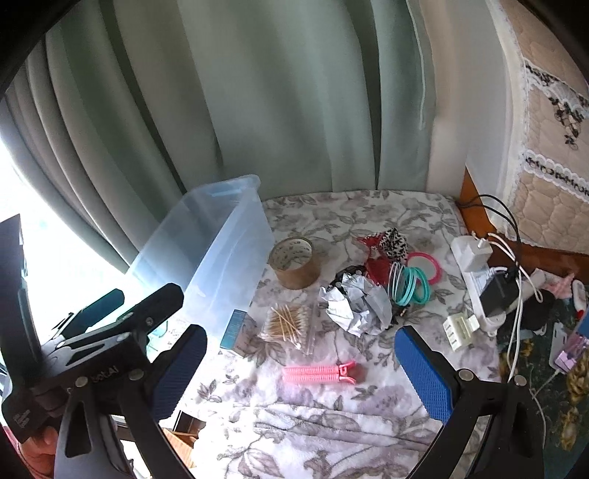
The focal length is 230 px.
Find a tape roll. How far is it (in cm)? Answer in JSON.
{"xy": [293, 260], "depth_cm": 45.4}
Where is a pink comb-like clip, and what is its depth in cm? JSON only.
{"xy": [295, 374], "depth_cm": 29.9}
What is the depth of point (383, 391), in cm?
26.0
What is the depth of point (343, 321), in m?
0.30
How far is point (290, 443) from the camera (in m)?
0.20
